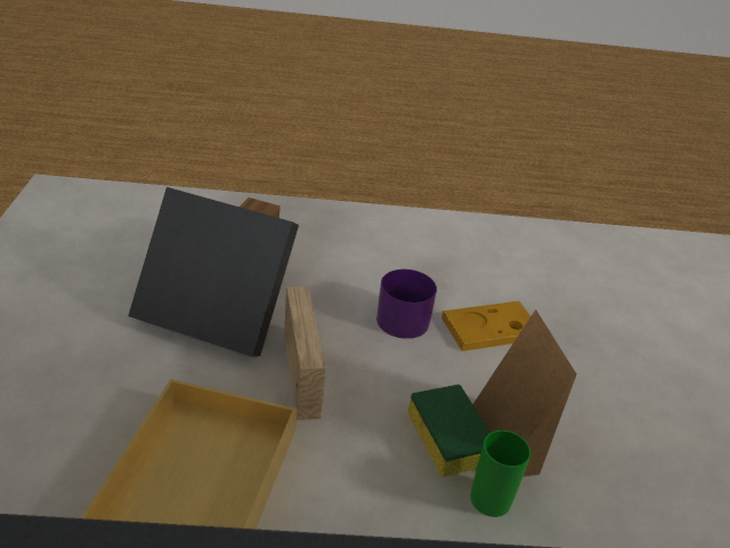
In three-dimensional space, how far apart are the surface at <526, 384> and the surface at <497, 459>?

about 0.079 meters

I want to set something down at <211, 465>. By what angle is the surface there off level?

about 0 deg

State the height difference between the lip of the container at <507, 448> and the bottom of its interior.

about 0.072 meters

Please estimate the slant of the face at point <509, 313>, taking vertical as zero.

about 90 deg

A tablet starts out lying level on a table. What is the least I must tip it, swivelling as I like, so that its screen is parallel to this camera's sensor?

about 55 deg

